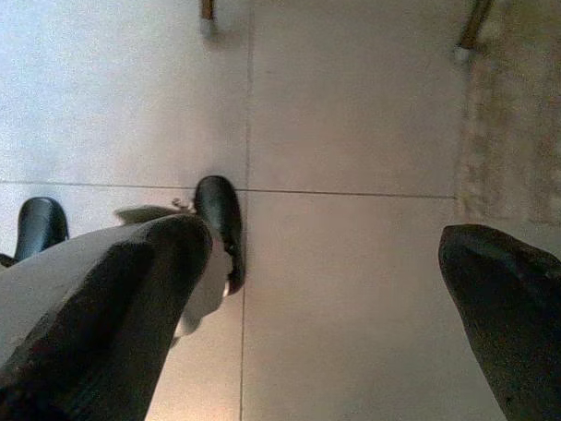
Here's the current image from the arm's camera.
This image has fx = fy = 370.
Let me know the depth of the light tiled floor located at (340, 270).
63.5 cm
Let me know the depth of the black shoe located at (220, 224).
59.4 cm
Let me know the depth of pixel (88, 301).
6.1 cm
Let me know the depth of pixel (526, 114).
62.9 cm
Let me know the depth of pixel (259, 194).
61.8 cm
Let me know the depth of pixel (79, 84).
58.8 cm
